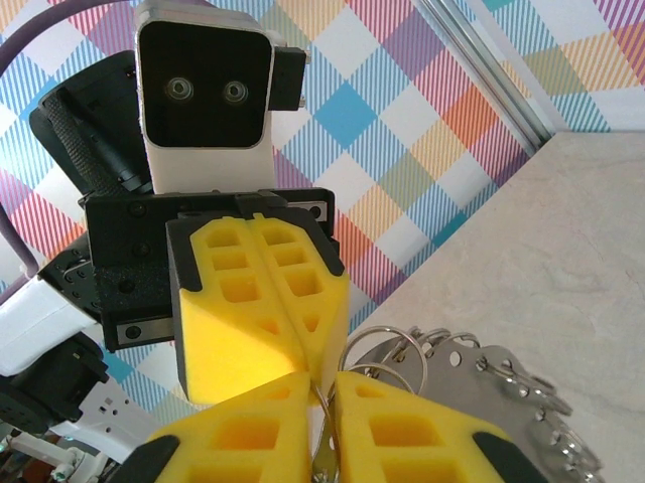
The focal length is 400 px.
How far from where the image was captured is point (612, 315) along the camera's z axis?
41.5 centimetres

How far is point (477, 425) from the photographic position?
6.5 cm

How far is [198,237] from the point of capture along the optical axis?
0.414 feet

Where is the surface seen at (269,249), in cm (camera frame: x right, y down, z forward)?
(-1.6, 0.2, 12.8)

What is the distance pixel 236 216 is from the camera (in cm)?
14.9

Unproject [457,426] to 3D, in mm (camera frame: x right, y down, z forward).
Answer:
(23, 31, 65)

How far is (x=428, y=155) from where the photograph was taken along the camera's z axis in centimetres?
77.2

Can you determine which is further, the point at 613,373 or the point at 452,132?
the point at 452,132

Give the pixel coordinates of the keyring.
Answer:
[479, 370]

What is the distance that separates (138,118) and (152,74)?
8.1 cm

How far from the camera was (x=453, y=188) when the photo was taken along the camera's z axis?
2.622 feet

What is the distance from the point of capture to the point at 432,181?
0.79 m

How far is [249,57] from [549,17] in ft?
1.93

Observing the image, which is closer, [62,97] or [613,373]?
[62,97]

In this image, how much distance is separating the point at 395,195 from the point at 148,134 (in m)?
0.68

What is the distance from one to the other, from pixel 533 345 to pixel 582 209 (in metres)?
0.22

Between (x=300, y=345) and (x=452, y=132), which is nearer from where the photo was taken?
(x=300, y=345)

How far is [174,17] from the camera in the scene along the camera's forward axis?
124 mm
